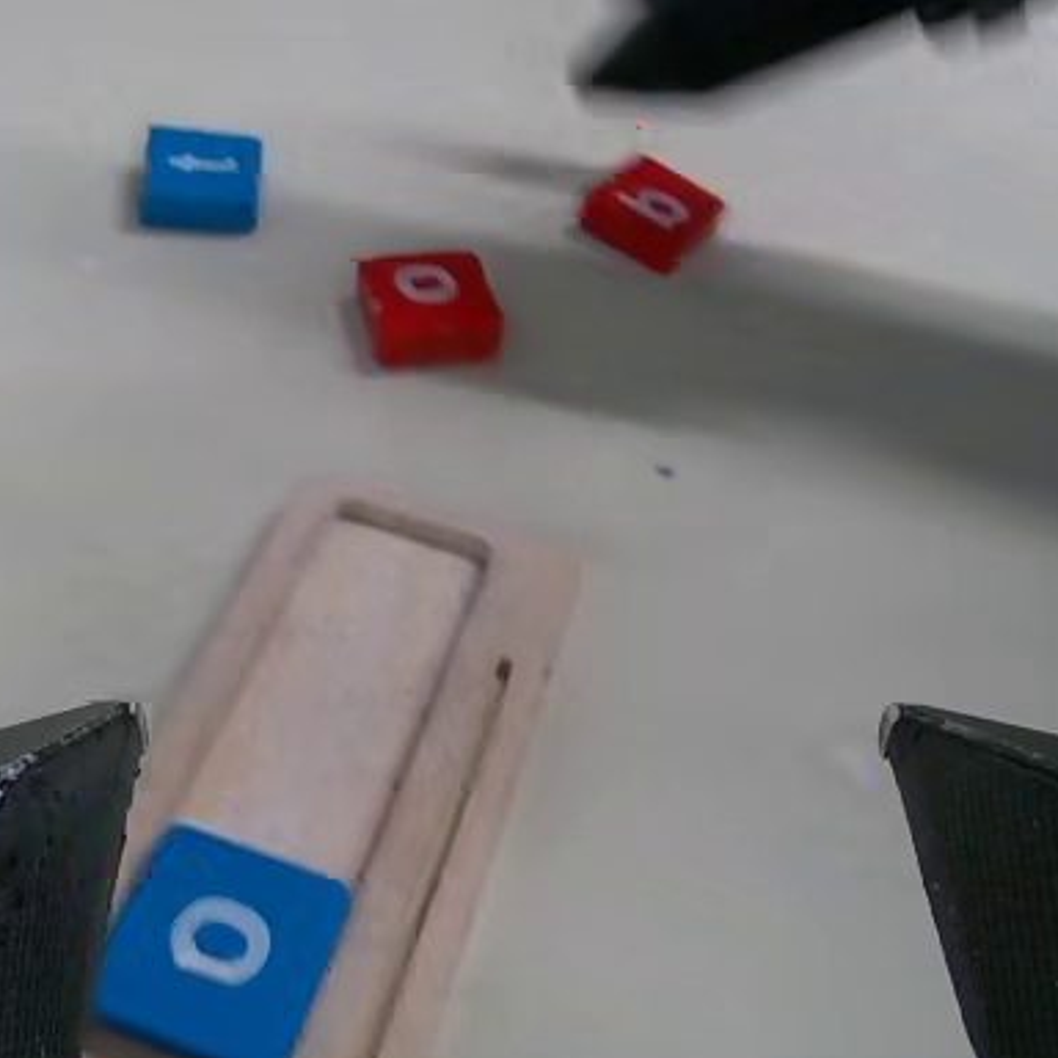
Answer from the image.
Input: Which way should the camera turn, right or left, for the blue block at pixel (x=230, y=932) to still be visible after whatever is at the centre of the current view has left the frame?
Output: left
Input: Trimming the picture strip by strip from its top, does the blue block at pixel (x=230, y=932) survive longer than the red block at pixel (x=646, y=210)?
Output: yes
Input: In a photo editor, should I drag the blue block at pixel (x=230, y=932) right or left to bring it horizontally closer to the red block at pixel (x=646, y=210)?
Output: right
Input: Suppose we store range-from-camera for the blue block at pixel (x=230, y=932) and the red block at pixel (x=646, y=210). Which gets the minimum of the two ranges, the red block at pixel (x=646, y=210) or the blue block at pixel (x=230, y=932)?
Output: the blue block
